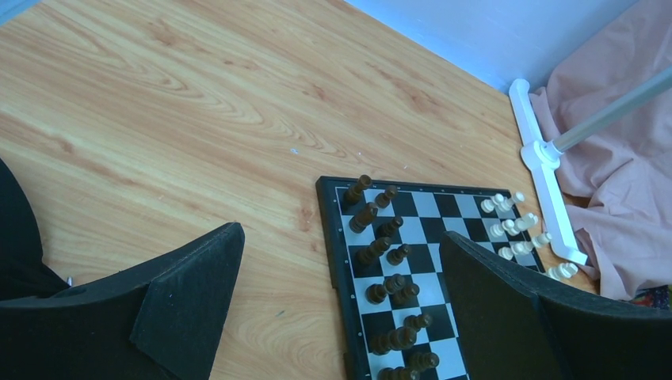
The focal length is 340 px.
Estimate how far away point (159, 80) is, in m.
0.35
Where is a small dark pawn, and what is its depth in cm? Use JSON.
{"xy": [388, 229], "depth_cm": 33.9}
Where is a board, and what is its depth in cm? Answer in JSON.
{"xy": [437, 209], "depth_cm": 39.6}
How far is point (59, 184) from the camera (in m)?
0.26
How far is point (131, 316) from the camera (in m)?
0.07
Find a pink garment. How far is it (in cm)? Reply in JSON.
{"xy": [614, 170], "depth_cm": 50.8}
